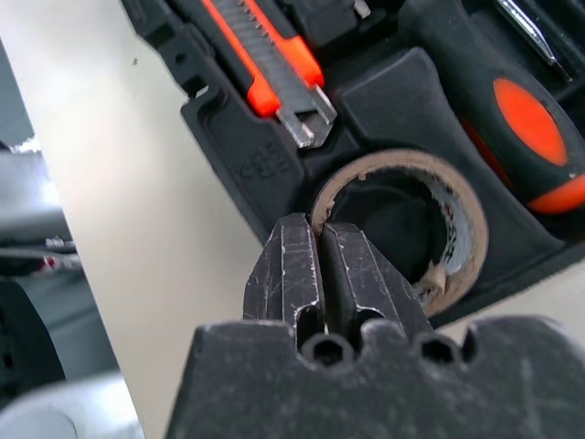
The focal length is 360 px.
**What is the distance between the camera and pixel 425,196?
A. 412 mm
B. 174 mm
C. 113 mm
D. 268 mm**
C. 113 mm

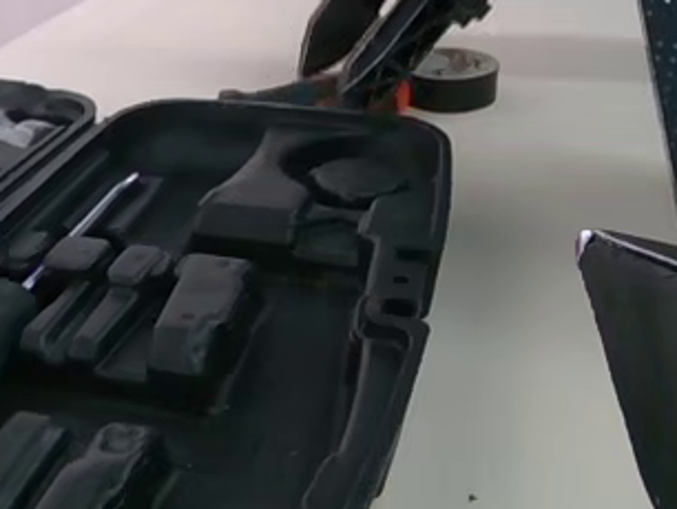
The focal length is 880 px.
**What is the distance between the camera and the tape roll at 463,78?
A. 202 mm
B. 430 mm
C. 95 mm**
B. 430 mm

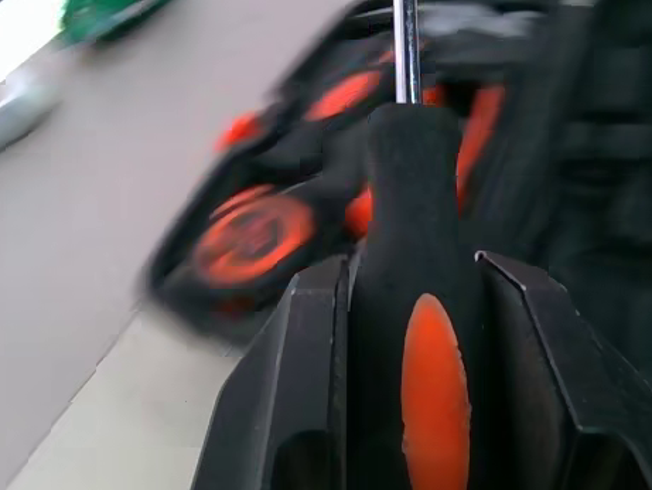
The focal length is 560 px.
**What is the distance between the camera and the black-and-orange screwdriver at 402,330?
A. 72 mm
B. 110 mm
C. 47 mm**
A. 72 mm

